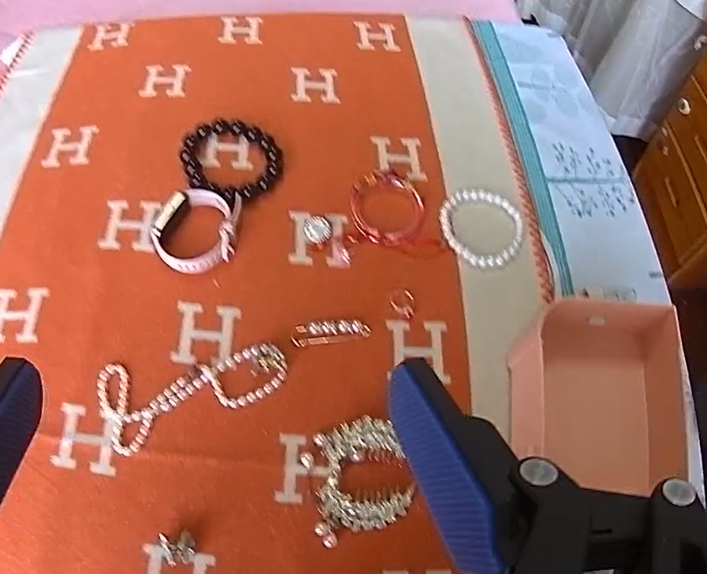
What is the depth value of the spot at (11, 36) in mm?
693
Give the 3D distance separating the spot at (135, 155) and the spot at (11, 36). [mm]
538
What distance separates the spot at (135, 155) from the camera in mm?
438
